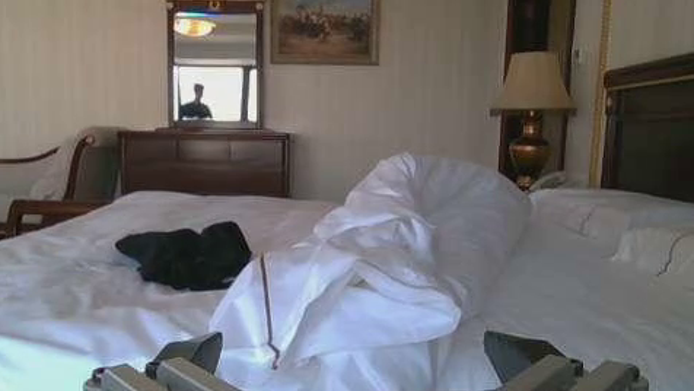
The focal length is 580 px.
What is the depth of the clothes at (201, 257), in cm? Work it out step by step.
Actual size ≈ 23.7 cm
Opposite edges: (137, 267), (251, 251)
Size in the image = sqrt((251 - 137)^2 + (267 - 251)^2) = 115 px
Distance = focal length * actual size / size in the image = 580 * 23.7 / 115 = 119.5 cm
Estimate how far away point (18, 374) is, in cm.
76.1
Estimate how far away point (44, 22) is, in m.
4.219
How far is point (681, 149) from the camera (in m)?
2.072
